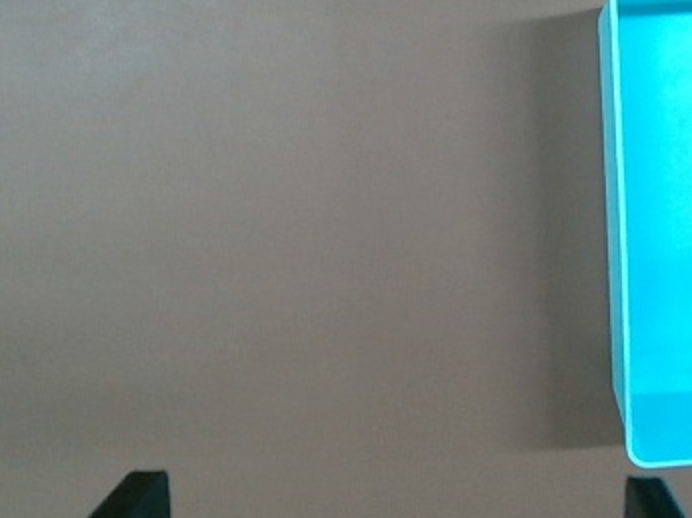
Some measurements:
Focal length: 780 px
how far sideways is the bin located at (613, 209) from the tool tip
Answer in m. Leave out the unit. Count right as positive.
0.125

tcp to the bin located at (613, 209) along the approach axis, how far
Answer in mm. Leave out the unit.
388

